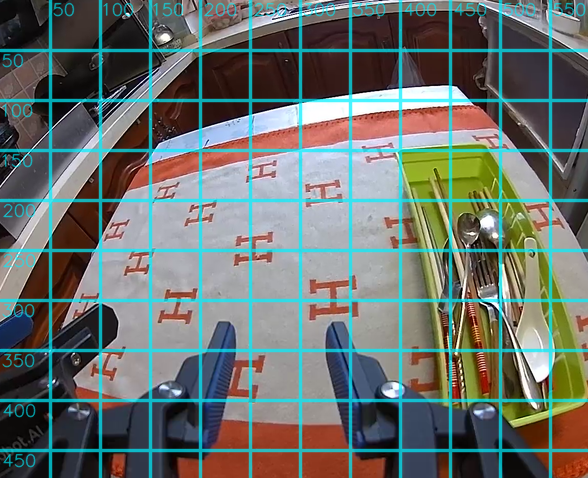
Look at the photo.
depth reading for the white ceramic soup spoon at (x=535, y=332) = 19.3cm.
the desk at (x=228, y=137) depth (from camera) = 57.2cm.
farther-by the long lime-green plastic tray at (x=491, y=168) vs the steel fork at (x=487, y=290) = 6.3cm.
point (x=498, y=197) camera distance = 29.2cm.
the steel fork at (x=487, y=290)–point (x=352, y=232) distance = 15.7cm.
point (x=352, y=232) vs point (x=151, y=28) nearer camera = Point (x=352, y=232).
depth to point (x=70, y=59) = 84.2cm.
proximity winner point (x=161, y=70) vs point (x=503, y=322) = Point (x=503, y=322).
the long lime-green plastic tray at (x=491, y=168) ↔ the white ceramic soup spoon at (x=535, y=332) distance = 19.3cm.
